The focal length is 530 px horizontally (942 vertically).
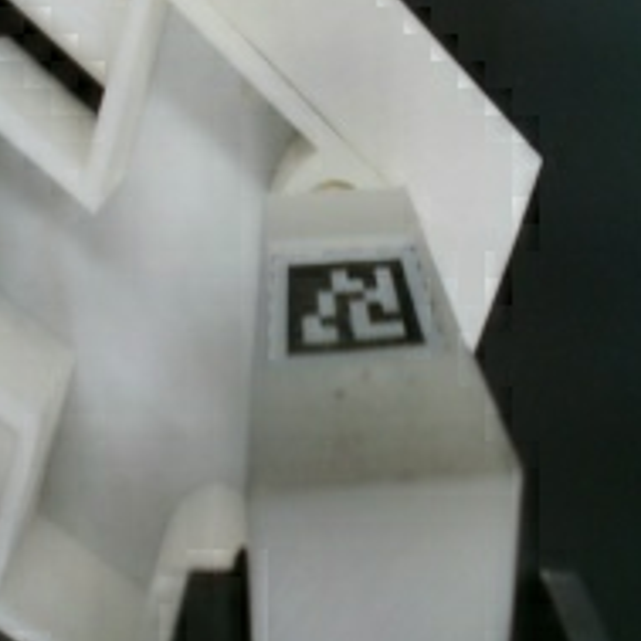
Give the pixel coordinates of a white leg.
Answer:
(367, 513)

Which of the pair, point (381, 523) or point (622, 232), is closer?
point (381, 523)

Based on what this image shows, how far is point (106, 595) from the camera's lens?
178 mm

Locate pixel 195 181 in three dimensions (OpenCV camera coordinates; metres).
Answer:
(-0.038, -0.024, 0.165)

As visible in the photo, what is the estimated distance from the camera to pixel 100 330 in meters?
0.17

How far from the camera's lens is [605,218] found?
177mm

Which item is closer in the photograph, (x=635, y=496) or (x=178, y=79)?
(x=178, y=79)

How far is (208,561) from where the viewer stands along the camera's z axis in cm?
16.1

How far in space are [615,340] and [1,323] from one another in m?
0.20

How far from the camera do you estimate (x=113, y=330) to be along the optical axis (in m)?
0.17

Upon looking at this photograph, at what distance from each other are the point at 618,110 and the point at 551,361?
0.05 m

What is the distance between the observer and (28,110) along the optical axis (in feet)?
0.45

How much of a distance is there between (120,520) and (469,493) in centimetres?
14.7

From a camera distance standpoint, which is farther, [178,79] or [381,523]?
[178,79]

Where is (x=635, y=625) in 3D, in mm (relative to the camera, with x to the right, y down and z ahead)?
(123, 67, 207)

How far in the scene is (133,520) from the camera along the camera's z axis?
0.18m

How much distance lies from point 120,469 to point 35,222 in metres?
0.05

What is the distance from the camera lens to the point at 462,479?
0.220ft
